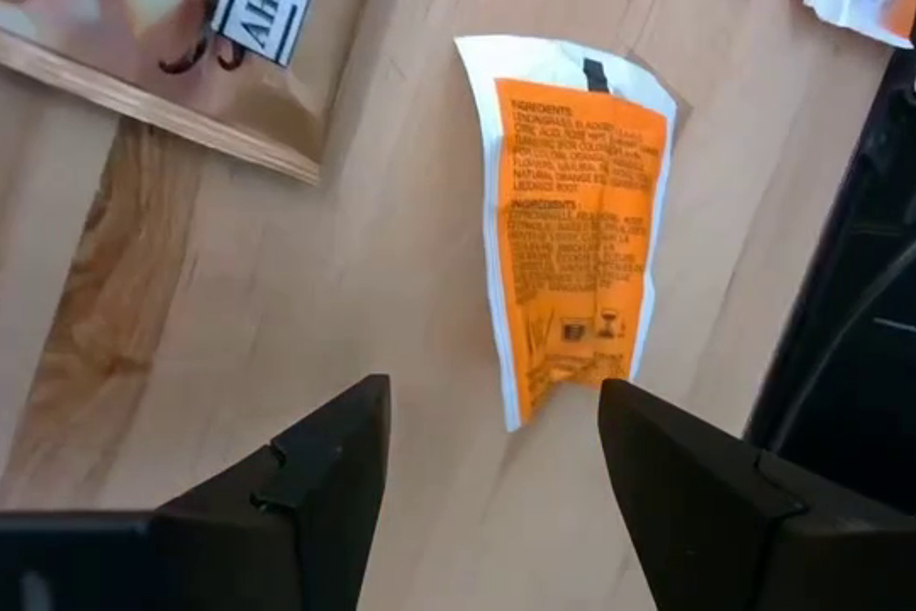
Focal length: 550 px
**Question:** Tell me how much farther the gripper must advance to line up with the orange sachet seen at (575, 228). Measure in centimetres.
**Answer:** Approximately 2.6 centimetres.

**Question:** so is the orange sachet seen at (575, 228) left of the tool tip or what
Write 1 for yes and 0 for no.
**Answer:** 0

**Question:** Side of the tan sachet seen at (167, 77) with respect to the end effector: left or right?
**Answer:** Left.

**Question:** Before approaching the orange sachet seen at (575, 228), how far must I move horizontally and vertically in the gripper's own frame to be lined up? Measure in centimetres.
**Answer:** Right by 1.7 centimetres / up by 3.1 centimetres.

